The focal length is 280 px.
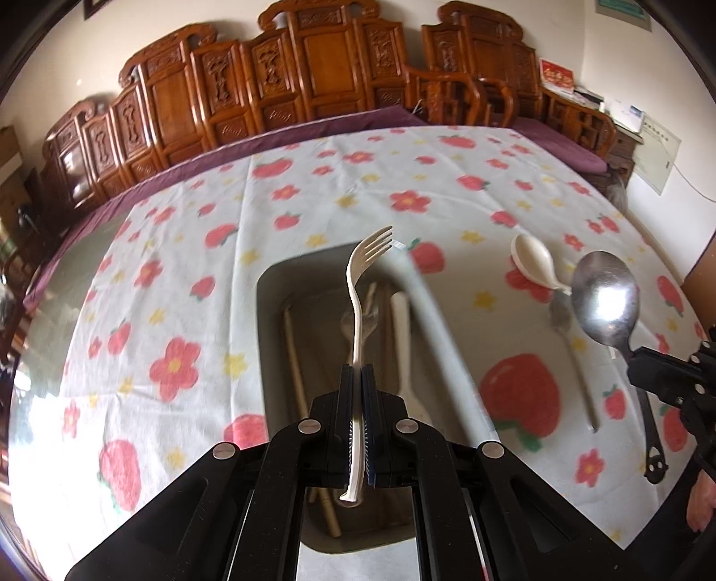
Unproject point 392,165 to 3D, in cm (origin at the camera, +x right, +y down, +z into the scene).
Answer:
(5.8, -23.1, 41.4)

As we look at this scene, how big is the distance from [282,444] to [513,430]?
0.600ft

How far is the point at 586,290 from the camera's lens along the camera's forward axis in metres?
0.11

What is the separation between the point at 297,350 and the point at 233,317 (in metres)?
0.08

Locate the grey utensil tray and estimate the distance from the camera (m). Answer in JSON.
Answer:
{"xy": [268, 340], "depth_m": 0.192}

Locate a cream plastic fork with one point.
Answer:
(363, 267)

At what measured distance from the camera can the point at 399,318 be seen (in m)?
0.23

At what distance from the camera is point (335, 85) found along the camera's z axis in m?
0.89

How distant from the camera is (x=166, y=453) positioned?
172 mm

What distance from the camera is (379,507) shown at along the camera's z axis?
0.15 meters

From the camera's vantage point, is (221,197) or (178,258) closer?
(178,258)

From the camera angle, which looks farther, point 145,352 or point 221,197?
point 221,197

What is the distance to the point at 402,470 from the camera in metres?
0.07

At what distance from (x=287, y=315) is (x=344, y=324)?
5.5 centimetres

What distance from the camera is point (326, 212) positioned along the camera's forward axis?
343 mm

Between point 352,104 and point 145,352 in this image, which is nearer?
point 145,352

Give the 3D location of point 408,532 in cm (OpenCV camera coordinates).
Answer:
(3.3, 14.9, 13.1)

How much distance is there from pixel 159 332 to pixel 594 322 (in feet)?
1.24

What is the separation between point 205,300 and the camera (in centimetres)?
27.1
